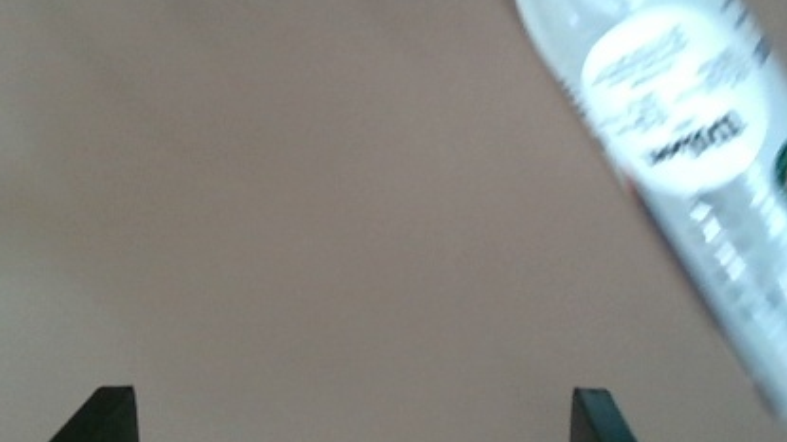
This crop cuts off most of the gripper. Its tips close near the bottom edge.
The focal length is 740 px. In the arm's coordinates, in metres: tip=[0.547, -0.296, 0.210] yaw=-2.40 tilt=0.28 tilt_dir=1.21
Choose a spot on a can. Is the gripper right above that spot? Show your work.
Can: pixel (636, 19)
Going straight down, the gripper lands at: (487, 186)
Gap right in the image ≈ 0.064 m
Gap up in the image ≈ 0.084 m
Image right, in the arm's axes = (cos(yaw), sin(yaw)) = (cos(-2.40), sin(-2.40)) = (-0.737, -0.675)
Image up, in the arm's axes = (-sin(yaw), cos(yaw)) = (0.675, -0.737)
Move = gap right × image right + gap up × image up = 0.064 × (-0.737, -0.675) + 0.084 × (0.675, -0.737) = (0.010, -0.105) m
Goal = tip + move = (0.547, -0.296) + (0.010, -0.105) = (0.557, -0.401) m
Length of the move = √(0.010² + (-0.105)²) = 0.105 m
Lined up (within 0.02 m)? 0.105 ≥ 0.02, so no
